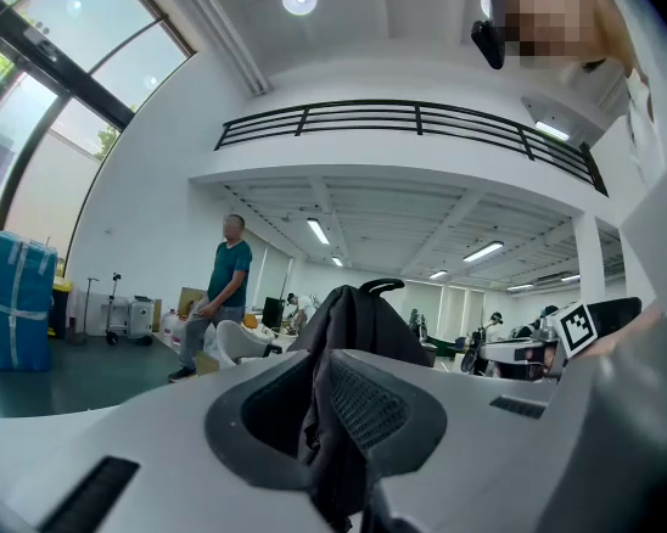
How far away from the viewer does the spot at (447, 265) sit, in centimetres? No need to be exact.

453 centimetres.

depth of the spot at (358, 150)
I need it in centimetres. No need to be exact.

168 centimetres.

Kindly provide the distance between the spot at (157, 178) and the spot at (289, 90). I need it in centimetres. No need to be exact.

273 centimetres.

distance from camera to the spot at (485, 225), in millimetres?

2565 millimetres.

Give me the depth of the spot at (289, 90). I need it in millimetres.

2504 millimetres.

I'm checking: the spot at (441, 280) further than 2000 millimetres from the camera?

Yes.

